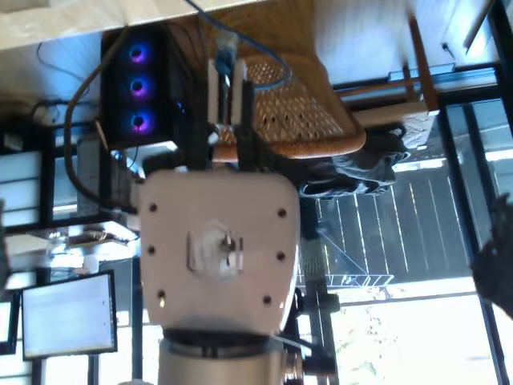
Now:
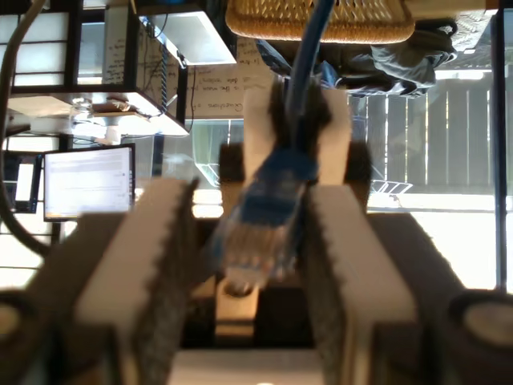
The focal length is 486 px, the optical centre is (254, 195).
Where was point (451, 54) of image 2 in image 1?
[405, 153]
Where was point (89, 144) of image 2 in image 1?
[67, 275]
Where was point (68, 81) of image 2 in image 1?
[43, 217]
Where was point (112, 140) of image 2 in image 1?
[90, 269]
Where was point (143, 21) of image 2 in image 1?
[115, 154]
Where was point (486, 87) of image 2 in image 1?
[444, 174]
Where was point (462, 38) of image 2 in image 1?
[413, 137]
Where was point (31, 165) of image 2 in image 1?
[8, 303]
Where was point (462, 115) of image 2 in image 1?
[427, 202]
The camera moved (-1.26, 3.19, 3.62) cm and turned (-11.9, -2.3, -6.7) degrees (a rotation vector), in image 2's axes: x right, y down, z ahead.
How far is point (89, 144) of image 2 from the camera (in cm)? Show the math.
In image 1: (67, 275)
Lens distortion: small
Without the rotation = (67, 275) rotated by (11.9, 2.3, 6.7) degrees = (88, 152)
Shift in y = 152 - 144 = 8 px, too small to triangulate
Depth ≈ 227.8 cm
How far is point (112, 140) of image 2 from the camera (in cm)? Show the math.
In image 1: (90, 269)
Lens distortion: small
Without the rotation = (90, 269) rotated by (11.9, 2.3, 6.7) degrees = (111, 149)
Shift in y = 149 - 140 = 9 px, too small to triangulate
Depth ≈ 210.4 cm
